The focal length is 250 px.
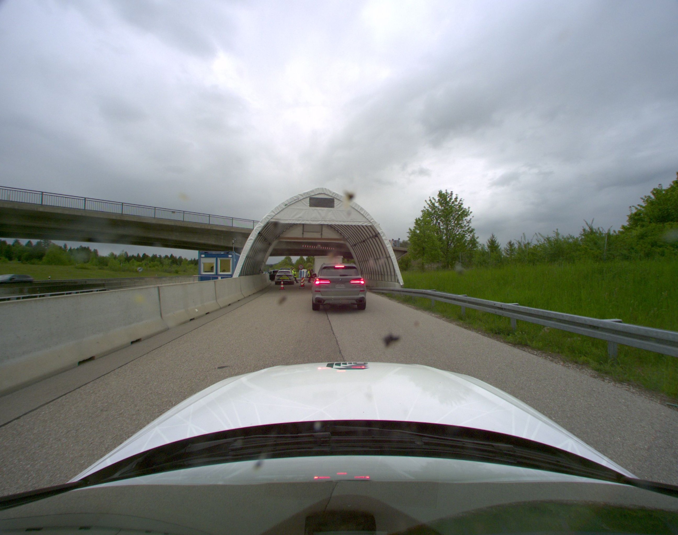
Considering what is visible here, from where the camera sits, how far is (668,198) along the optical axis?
13101 millimetres

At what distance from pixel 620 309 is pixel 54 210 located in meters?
35.1

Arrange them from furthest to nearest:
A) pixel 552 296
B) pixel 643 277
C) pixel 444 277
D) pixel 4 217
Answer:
pixel 4 217
pixel 444 277
pixel 552 296
pixel 643 277

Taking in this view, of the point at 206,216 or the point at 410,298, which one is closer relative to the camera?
the point at 410,298

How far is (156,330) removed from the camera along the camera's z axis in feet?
20.3

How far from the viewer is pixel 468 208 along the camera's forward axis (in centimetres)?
3200

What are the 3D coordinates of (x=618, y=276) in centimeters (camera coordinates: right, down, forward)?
(719, 28, 664)

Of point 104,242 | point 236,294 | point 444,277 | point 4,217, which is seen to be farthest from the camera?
point 104,242

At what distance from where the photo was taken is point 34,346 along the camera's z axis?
370 cm

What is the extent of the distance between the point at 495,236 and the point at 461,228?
3109 cm

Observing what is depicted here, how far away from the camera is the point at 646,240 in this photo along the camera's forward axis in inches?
408

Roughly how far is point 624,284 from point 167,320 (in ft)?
37.0

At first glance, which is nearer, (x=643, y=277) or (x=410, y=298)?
(x=643, y=277)

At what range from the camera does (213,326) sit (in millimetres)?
6829

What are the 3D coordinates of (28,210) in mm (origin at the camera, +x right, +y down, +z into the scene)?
(-25814, -4470, 20761)

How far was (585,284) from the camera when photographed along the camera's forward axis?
706cm

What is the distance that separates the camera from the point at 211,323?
7.21 metres

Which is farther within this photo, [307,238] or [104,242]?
[104,242]

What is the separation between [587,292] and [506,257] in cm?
1226

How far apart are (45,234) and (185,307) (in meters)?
36.5

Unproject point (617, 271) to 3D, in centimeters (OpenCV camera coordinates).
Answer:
(785, 16, 729)

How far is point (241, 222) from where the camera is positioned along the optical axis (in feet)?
101

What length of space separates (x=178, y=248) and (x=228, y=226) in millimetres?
13105
